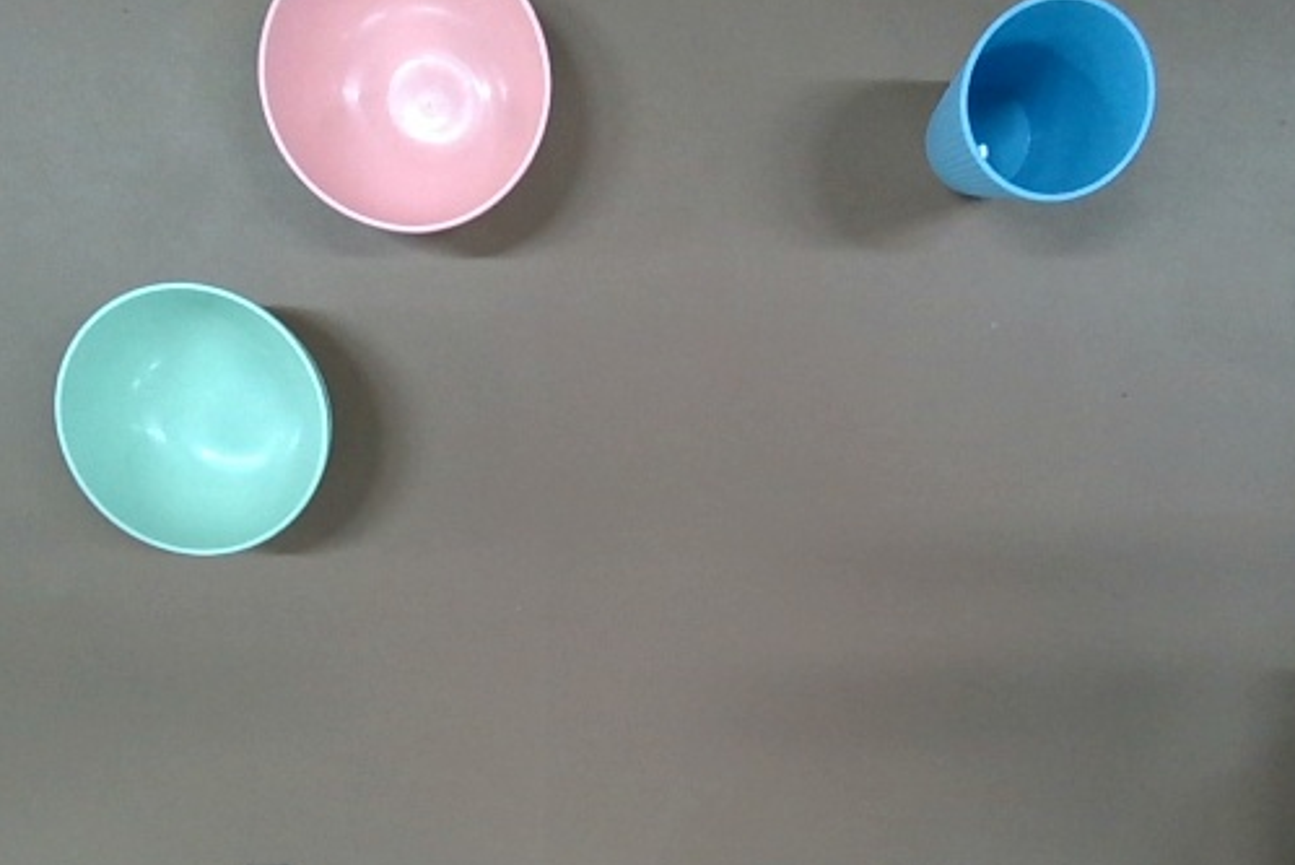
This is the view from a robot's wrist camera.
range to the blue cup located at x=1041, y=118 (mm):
506
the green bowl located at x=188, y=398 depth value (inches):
21
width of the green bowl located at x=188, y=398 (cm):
13
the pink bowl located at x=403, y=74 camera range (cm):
50
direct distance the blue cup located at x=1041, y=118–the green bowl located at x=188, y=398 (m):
0.47
